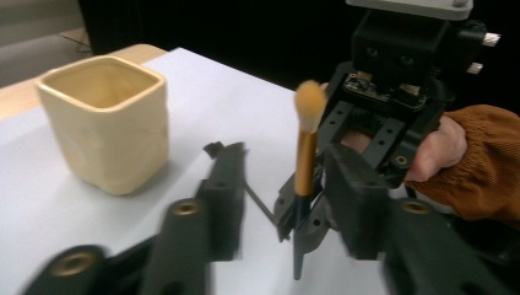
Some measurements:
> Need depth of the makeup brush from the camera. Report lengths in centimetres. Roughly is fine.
8
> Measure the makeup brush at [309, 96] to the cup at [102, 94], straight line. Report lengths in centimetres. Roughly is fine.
28
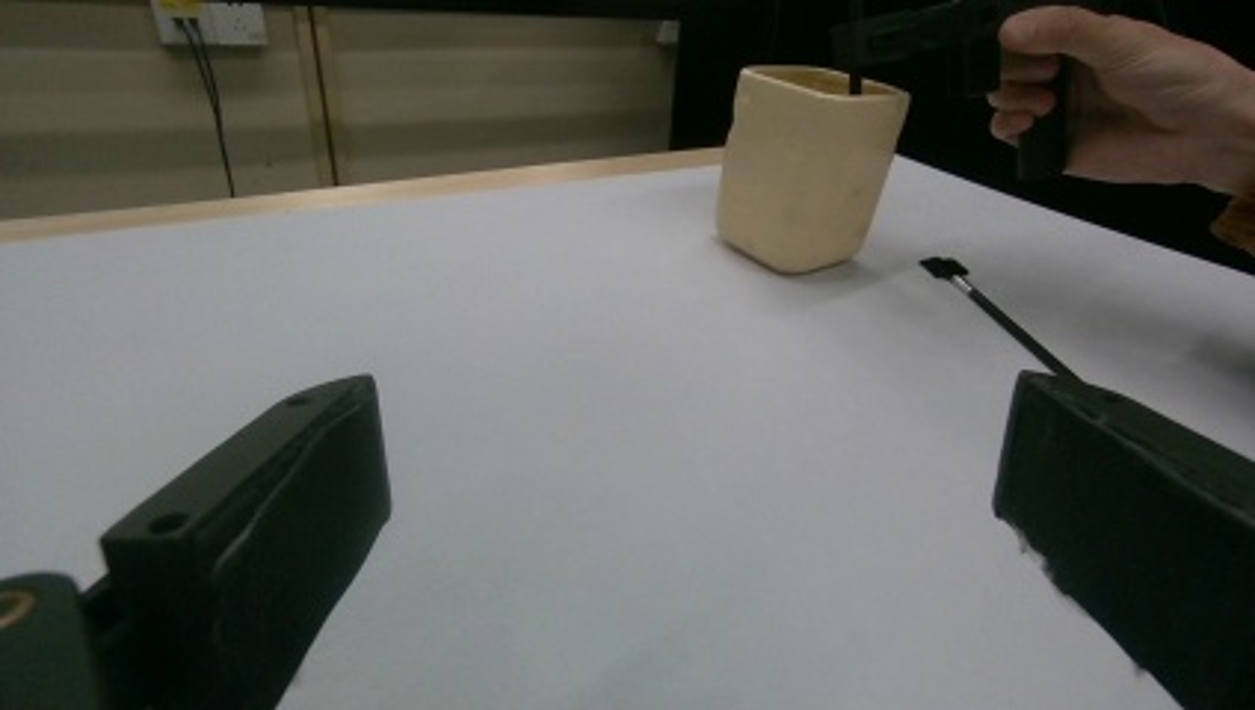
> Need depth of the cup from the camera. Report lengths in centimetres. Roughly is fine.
36
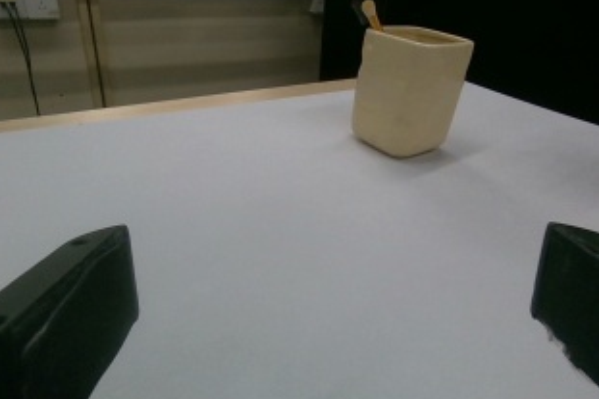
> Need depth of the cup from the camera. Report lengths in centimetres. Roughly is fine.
36
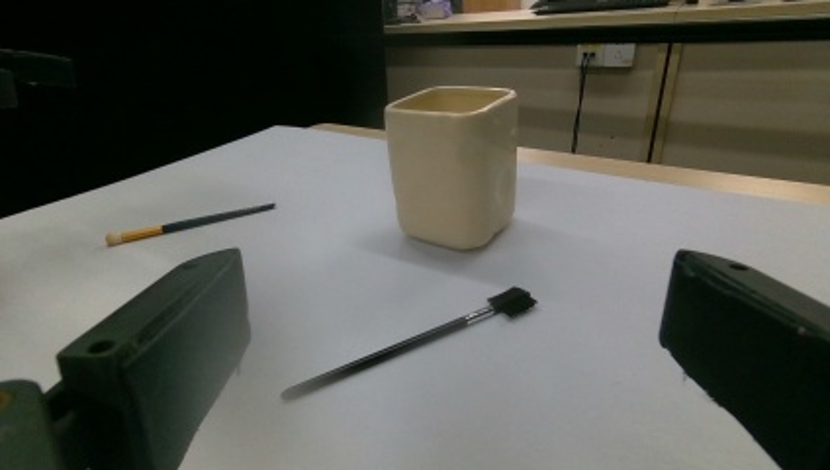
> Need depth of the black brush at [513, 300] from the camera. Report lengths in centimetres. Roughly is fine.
28
